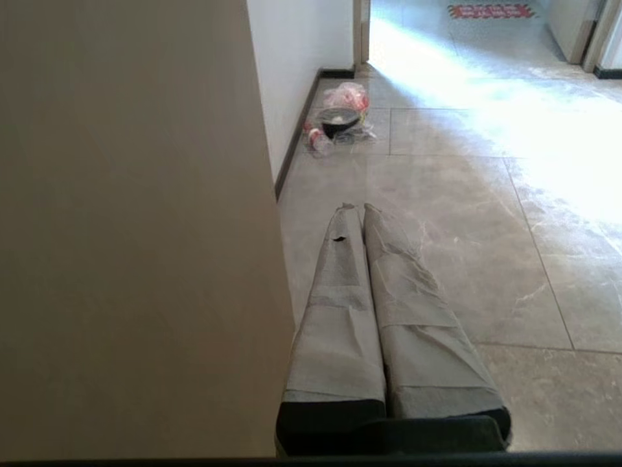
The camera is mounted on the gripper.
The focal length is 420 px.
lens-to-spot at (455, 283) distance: 1.05m.
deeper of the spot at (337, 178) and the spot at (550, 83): The spot at (550, 83).
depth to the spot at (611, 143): 1.53m.
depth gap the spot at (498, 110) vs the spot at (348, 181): 0.36m.
